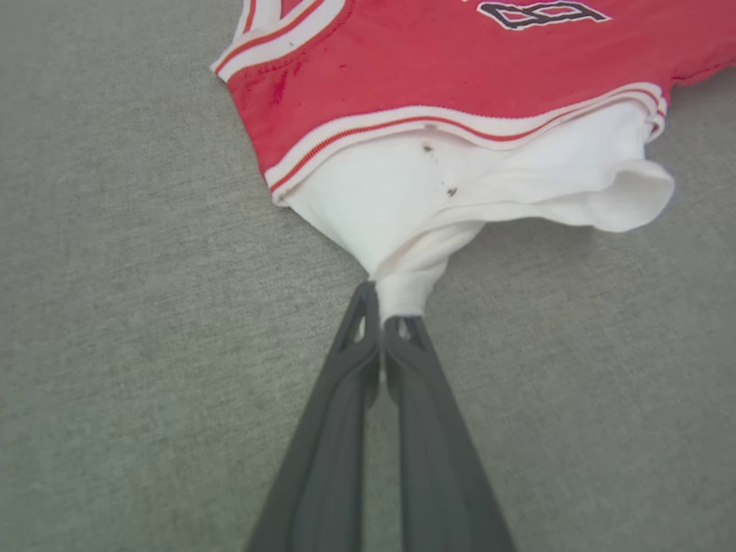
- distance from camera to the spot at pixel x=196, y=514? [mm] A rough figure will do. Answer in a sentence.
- The spot at pixel x=196, y=514 sits about 124 mm away.
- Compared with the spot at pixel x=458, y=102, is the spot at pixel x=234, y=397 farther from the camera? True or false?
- false
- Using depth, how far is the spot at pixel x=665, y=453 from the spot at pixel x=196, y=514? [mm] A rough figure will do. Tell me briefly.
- approx 157 mm
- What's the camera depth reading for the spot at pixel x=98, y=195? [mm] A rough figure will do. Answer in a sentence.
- It's roughly 171 mm from the lens.
